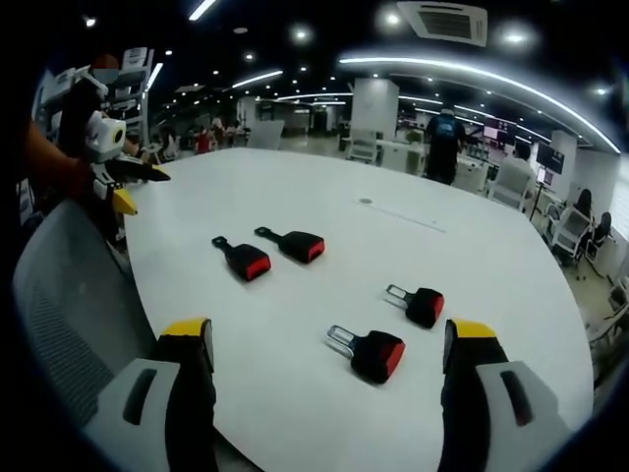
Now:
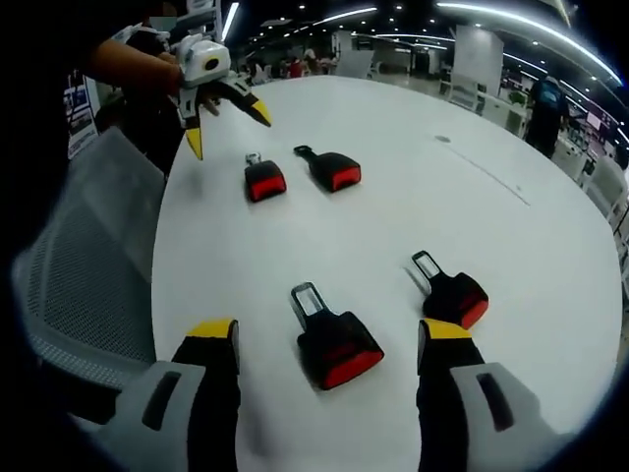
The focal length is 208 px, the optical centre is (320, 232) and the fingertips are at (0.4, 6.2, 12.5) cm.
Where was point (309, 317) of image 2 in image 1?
[350, 343]
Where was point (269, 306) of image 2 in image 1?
[311, 353]
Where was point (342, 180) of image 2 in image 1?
[313, 252]
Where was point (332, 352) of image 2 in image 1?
[380, 354]
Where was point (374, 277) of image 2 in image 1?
[368, 310]
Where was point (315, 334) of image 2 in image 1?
[364, 349]
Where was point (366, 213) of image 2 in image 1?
[339, 273]
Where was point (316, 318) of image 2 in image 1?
[356, 340]
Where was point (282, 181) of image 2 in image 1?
[267, 260]
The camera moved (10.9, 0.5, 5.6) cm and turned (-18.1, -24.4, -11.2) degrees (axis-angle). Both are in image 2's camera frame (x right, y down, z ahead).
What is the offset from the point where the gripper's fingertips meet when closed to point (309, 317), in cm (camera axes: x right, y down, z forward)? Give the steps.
In image 1: (350, 343)
Lens distortion: noticeable, but triangulation still works here
Without the rotation = (350, 343) rotated by (18.1, 24.4, 11.2) degrees = (425, 290)
Disparity in x = 425 − 309 = 116 px
Pixels from centre = 425 − 320 = 105 px
Depth = (focal length × move right − pixels from centre × move ahead) ÷ disparity = (208 × 10.9 − 105 × 5.6) ÷ 116 = (2267.2 − 588) ÷ 116 = 1679.2 ÷ 116 = 14.5 cm
Right of the camera ≈ -0.9 cm
Down from the camera ≈ 6.3 cm
From the fingertips = (right, down, depth) − fingertips = (-0.9, 6.3, 14.5) − (0.4, 6.2, 12.5) = (-1.3, 0.1, 2.0) cm
Is that point where the fingertips would close? no
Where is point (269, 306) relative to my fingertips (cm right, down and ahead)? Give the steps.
In image 1: (311, 353)
Lens distortion: noticeable, but triangulation still works here
Without the rotation = (311, 353) rotated by (18.1, 24.4, 11.2) degrees = (383, 285)
Disparity in x = 383 − 269 = 114 px
Pixels from centre = 383 − 320 = 63 px
Depth = (focal length × move right − pixels from centre × move ahead) ÷ disparity = (208 × 10.9 − 63 × 5.6) ÷ 114 = (2267.2 − 352.8) ÷ 114 = 1914.4 ÷ 114 = 16.8 cm
Right of the camera ≈ -4.4 cm
Down from the camera ≈ 6.4 cm
From the fingertips = (right, down, depth) − fingertips = (-4.4, 6.4, 16.8) − (0.4, 6.2, 12.5) = (-4.8, 0.2, 4.3) cm
Is that point where the fingertips would close? no
